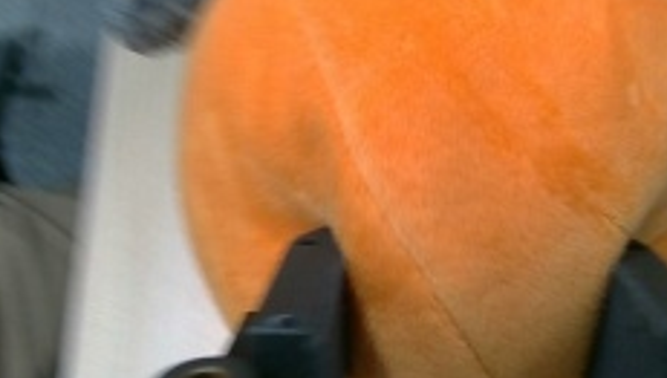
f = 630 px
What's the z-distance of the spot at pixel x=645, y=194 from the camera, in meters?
0.080
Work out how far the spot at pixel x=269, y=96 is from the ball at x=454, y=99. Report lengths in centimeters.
2.7
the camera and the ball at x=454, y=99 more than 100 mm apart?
No
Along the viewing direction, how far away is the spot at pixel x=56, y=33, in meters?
1.429
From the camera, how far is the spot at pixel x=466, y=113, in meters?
0.081
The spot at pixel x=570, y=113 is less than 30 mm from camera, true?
No
